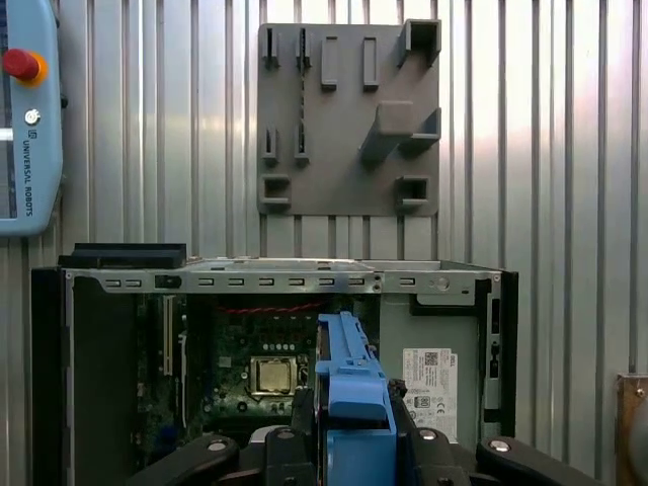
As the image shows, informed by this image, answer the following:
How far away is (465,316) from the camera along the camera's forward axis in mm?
307

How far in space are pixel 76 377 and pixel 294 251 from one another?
0.792 feet

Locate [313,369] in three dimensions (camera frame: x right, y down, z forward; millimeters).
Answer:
(-12, 138, 453)

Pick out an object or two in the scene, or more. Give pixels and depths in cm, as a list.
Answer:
- teach pendant (25, 112): 41.5 cm

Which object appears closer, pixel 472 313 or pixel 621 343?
pixel 472 313

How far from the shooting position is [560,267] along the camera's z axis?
468 millimetres

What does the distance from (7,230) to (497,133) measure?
0.553m

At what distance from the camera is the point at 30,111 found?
0.414 meters

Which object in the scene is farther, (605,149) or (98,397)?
(605,149)

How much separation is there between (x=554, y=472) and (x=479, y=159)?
42.2 cm

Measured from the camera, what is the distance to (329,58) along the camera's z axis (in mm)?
443

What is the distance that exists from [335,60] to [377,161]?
0.121 m

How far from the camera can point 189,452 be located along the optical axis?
100 mm

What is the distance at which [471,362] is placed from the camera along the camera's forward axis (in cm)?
31.0

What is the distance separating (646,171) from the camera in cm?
46.7

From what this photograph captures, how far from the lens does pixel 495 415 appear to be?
302mm

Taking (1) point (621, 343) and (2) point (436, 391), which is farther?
(1) point (621, 343)

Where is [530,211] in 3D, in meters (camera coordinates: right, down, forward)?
(0.241, -0.043, 0.466)
